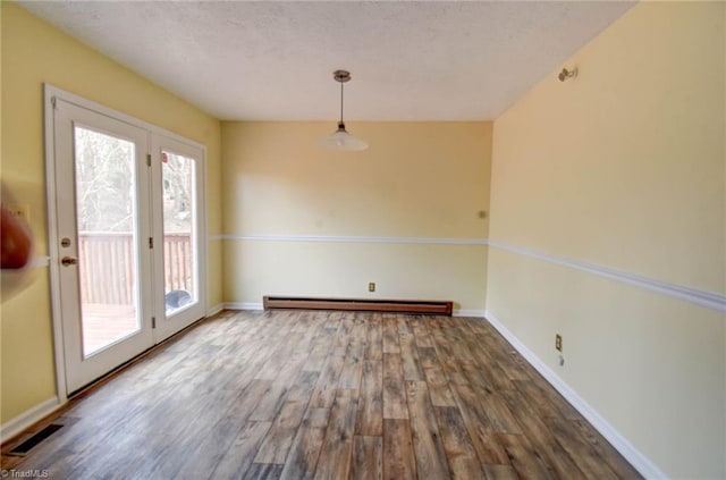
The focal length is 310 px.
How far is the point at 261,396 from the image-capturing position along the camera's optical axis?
2.11 metres

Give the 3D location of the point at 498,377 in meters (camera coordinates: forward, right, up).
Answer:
(2.41, 1.05, -1.06)

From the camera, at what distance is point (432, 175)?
382 centimetres

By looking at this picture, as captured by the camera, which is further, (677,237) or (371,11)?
(371,11)

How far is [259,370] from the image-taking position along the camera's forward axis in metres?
2.47

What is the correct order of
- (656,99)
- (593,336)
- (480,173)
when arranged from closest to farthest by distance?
1. (656,99)
2. (593,336)
3. (480,173)

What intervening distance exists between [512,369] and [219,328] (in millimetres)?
2889

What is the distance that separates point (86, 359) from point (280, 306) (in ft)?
6.66

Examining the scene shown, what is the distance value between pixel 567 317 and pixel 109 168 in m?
3.49

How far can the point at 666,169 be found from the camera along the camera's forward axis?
1420 millimetres

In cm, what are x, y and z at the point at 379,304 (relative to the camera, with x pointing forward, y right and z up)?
(393, 21, -82)

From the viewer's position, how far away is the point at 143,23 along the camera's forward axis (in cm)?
184

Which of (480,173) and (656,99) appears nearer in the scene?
(656,99)

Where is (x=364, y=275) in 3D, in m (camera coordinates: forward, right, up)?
(3.96, 0.02, -0.45)

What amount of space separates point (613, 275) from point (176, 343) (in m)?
3.49

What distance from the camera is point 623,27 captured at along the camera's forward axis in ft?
5.52

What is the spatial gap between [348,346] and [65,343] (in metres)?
2.03

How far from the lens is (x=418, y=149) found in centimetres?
381

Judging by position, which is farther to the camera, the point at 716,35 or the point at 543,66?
the point at 543,66

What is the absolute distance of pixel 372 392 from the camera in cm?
218

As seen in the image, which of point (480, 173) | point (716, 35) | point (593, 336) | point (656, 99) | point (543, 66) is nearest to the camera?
point (716, 35)

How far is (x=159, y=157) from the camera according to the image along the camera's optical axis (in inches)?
110

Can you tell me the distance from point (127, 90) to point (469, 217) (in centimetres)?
357
